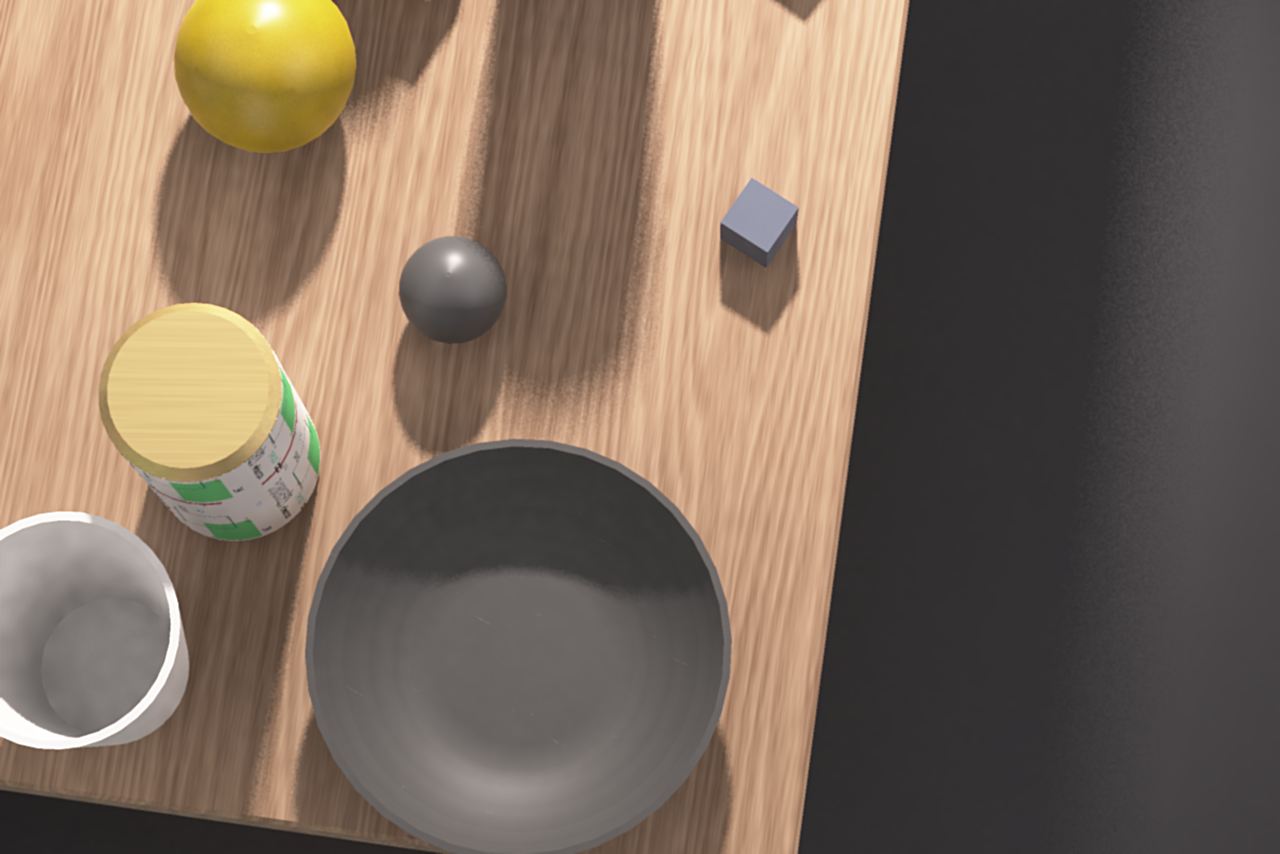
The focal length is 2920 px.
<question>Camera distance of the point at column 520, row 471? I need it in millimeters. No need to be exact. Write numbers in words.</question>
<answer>One thousand one hundred thirty-seven millimetres</answer>
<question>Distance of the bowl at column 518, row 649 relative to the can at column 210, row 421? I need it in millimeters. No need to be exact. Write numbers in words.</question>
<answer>One hundred seventy millimetres</answer>
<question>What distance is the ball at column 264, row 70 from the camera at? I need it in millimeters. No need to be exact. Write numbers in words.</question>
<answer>One thousand one hundred twenty-eight millimetres</answer>
